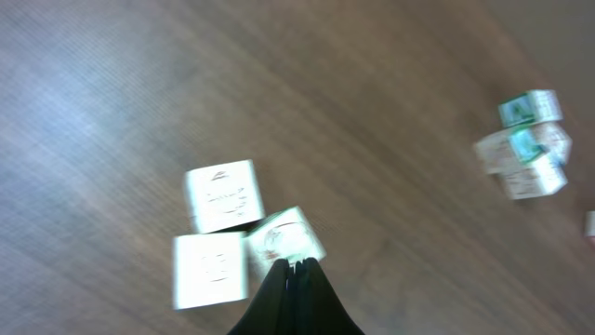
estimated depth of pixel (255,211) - 14.6 centimeters
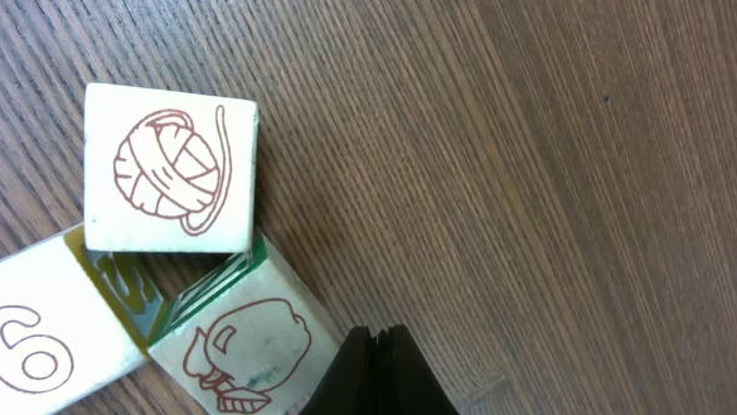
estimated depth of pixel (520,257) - 13.7 centimeters
